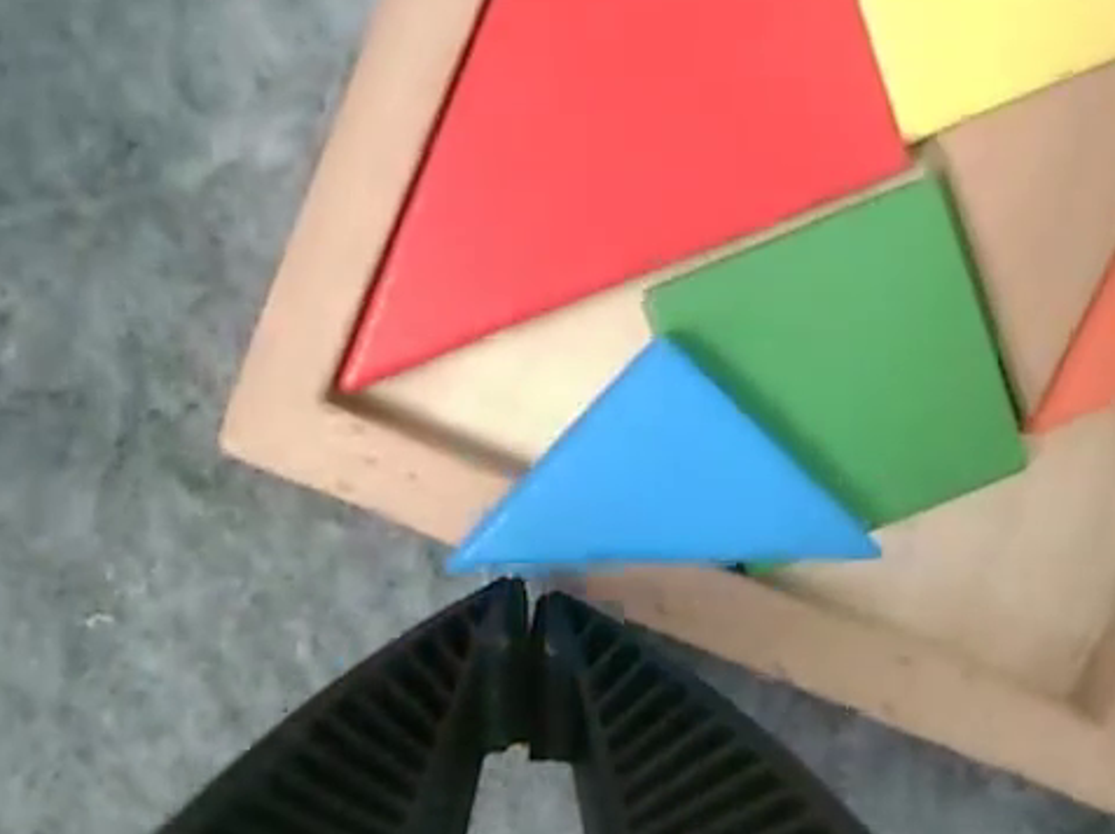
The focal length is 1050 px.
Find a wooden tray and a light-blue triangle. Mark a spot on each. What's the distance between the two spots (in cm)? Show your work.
Wooden tray: at (300, 393), depth: about 11.9 cm
Light-blue triangle: at (662, 494), depth: about 11.8 cm
Difference in the image plane: about 4.2 cm
Depth difference = 11.9 - 11.8 = 0.1 cm
Distance = sqrt(difference in the image plane^2 + depth difference^2) = sqrt(4.2^2 + 0.1^2) = 4.2 cm
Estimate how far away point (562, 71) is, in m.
0.114
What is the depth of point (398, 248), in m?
0.116
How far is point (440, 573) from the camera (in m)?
0.132
